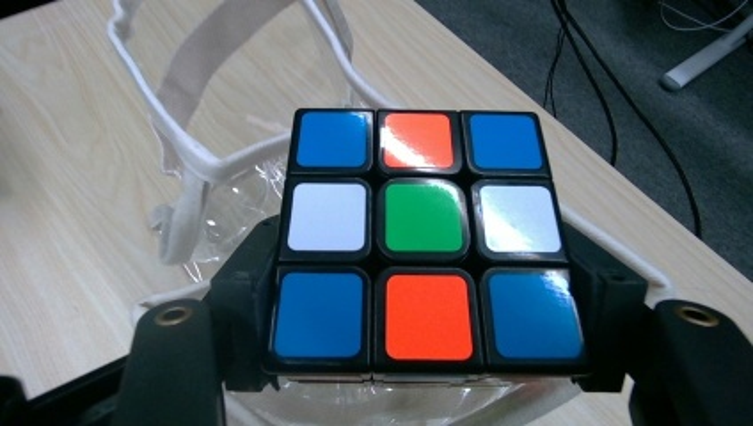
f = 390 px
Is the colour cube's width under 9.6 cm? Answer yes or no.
Yes
